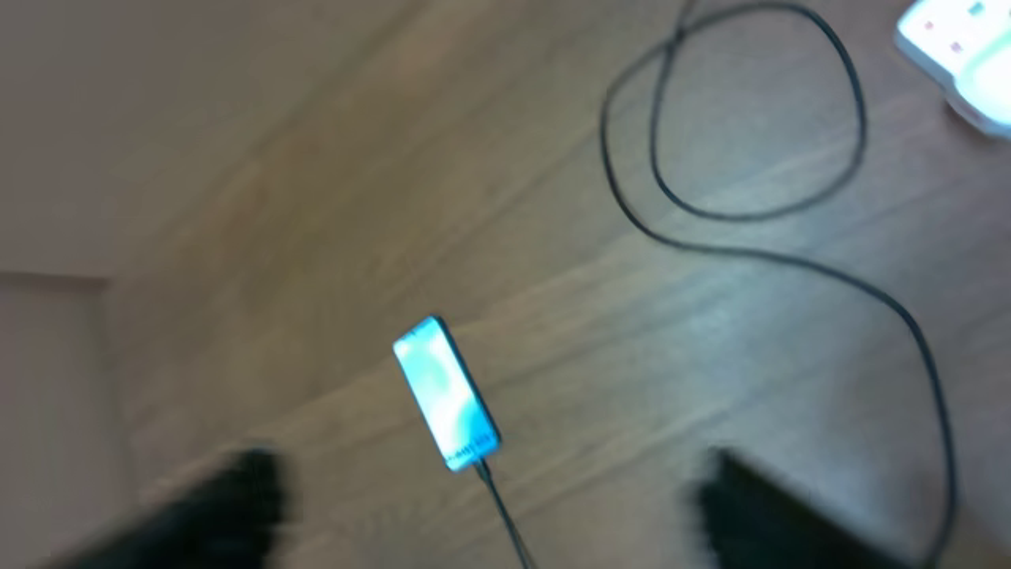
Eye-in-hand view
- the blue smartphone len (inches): 6.3
